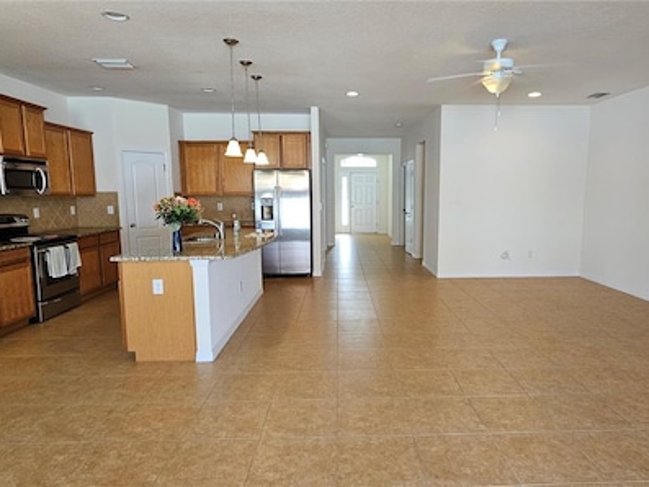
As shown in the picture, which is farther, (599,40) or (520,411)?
(599,40)

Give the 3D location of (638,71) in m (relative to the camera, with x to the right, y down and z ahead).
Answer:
(3.24, -1.77, 4.11)

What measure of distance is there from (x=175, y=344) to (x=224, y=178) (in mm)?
3913

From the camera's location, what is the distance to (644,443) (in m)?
2.10

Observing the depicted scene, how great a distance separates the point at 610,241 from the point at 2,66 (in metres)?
7.39

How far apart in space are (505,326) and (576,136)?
3.71 metres

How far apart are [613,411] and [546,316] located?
6.47 feet

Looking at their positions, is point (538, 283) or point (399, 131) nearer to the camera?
point (538, 283)

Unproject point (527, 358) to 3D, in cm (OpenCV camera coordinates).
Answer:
(160, 91, 321)

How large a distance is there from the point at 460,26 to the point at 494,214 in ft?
12.3

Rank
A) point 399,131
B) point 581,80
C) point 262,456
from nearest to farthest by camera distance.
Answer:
point 262,456
point 581,80
point 399,131

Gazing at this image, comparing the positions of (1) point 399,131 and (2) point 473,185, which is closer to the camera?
(2) point 473,185

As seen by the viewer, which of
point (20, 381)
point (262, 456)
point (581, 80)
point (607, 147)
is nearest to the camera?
point (262, 456)

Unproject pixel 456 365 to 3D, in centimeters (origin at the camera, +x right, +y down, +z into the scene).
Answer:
(102, 92, 315)

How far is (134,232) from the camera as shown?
6.31 meters

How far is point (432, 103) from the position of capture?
5.95 m

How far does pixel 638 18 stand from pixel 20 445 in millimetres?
4683

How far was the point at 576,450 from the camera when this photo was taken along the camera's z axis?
2077mm

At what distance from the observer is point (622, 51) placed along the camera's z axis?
11.6 ft

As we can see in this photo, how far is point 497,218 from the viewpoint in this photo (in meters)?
6.26

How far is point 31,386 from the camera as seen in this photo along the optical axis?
3084mm

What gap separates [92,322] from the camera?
4.48m

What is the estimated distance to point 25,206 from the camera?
16.8 feet
